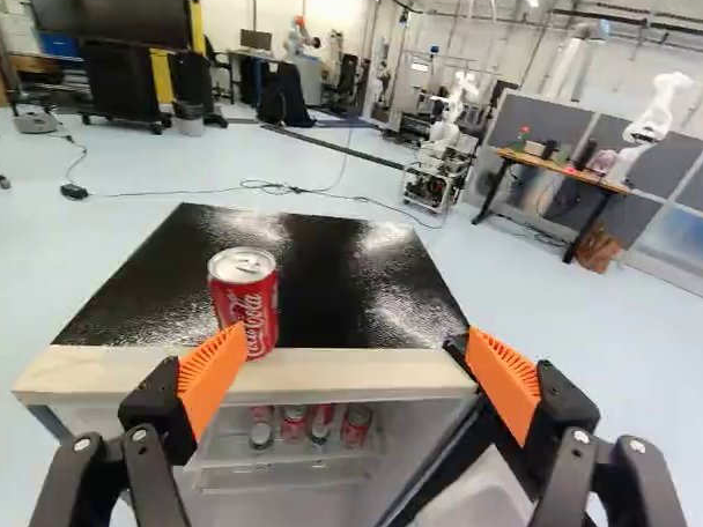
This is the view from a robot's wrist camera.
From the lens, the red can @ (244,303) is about 0.8 ft away.
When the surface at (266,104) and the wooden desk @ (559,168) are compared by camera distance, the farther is the surface at (266,104).
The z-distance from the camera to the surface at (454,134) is 8.2 ft.
